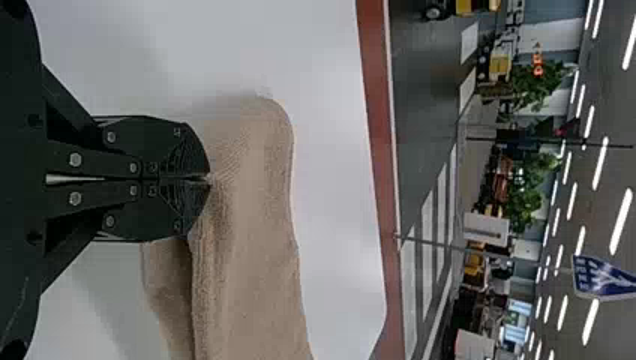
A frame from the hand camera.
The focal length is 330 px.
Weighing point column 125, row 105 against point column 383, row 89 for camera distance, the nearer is point column 125, row 105.
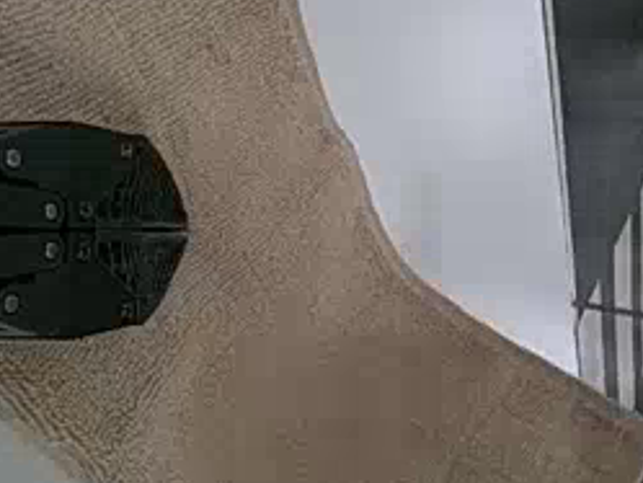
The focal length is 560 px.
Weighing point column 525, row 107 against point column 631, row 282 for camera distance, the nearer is point column 525, row 107.
